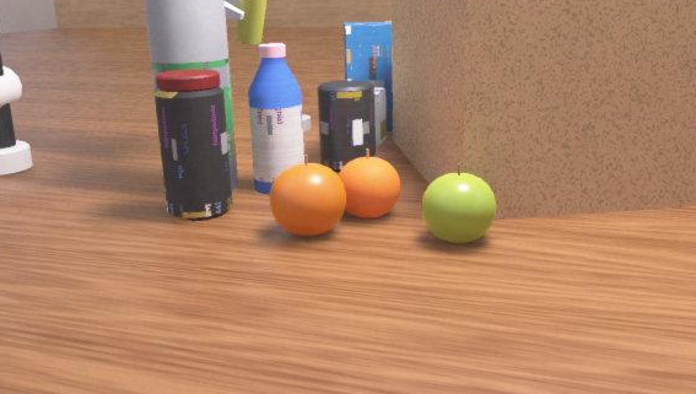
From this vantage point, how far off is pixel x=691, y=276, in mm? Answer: 546 mm
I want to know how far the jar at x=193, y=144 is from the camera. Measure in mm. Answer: 680 mm
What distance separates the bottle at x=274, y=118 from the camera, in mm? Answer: 763 mm
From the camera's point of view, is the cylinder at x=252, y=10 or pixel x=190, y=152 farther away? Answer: The cylinder at x=252, y=10
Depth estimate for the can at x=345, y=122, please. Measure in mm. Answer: 850 mm
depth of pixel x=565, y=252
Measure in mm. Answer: 602 mm
